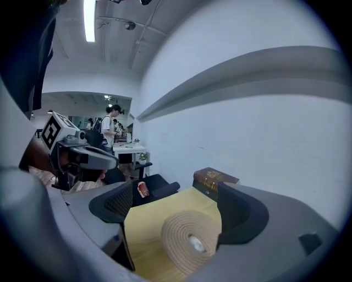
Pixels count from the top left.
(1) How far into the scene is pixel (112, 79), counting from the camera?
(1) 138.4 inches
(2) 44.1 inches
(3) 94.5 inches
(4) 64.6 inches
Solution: (4) 64.6 inches
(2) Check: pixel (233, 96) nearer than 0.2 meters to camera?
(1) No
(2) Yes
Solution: (1) No
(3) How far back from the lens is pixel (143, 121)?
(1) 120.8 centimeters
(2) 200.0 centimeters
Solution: (2) 200.0 centimeters
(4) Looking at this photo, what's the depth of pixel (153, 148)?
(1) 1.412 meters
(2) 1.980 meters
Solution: (1) 1.412 meters
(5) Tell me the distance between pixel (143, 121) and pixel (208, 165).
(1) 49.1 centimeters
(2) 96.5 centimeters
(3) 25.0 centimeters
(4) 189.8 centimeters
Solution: (4) 189.8 centimeters
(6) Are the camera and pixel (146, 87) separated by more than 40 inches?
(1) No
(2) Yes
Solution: (2) Yes
